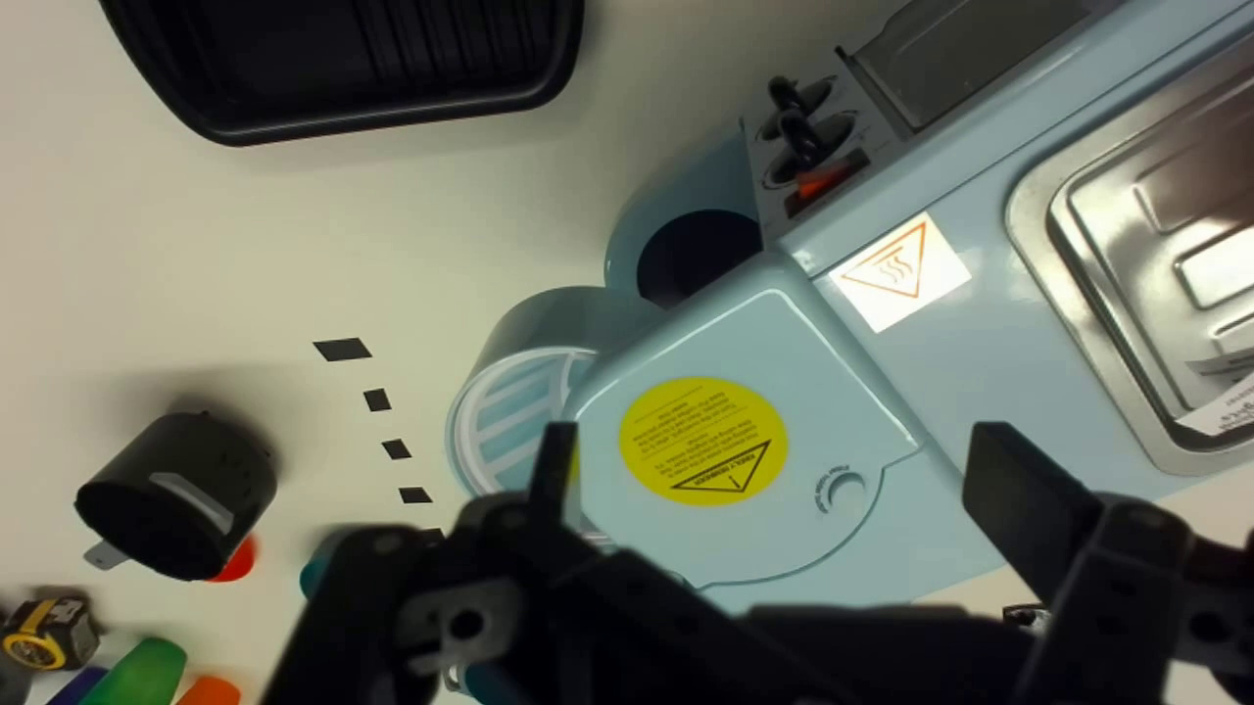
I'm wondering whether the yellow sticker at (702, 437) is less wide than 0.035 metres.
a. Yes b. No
b.
